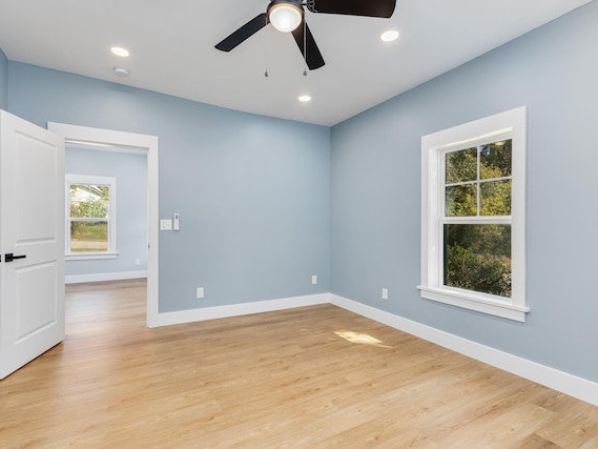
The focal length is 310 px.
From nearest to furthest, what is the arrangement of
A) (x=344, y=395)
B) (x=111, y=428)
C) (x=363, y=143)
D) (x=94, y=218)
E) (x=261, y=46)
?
(x=111, y=428) < (x=344, y=395) < (x=261, y=46) < (x=363, y=143) < (x=94, y=218)

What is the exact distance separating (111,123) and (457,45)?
3531 millimetres

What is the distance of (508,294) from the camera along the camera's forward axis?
277 centimetres

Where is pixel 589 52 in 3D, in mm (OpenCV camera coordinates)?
(2008, -1192, 2170)

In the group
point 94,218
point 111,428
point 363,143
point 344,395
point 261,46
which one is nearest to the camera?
point 111,428

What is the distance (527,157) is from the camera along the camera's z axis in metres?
2.48

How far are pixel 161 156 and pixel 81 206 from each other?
13.6ft

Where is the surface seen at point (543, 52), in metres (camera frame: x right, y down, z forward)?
(1.87, -1.32, 2.39)

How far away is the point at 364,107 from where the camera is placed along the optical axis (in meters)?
4.08

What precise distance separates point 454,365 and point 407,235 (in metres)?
1.40

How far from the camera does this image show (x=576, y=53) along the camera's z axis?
7.30ft

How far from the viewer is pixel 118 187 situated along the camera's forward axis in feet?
22.5

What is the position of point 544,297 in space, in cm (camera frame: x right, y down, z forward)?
(188, 55, 239)

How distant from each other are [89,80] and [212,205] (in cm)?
185

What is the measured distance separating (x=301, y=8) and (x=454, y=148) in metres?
2.18

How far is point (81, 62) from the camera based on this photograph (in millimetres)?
3026

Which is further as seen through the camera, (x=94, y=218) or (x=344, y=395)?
(x=94, y=218)

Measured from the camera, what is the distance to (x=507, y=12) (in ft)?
7.38

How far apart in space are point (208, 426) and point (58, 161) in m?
2.85

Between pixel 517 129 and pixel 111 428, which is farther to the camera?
pixel 517 129

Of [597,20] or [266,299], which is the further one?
[266,299]

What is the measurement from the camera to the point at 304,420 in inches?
77.4

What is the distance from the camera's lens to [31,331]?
9.01 ft
